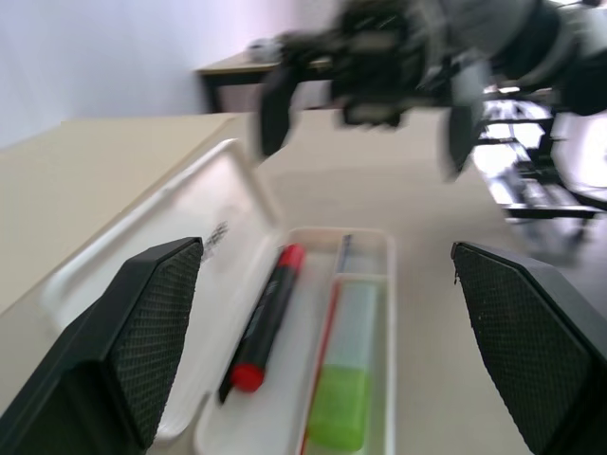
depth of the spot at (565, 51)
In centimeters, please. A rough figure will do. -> about 28 cm
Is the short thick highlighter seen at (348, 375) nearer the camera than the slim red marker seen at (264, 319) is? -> yes
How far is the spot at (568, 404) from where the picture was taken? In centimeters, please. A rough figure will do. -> about 6 cm
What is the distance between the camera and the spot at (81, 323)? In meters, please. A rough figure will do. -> about 0.06 m
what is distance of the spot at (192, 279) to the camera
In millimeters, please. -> about 95 mm
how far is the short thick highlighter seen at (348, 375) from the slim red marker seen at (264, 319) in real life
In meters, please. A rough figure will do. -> about 0.07 m
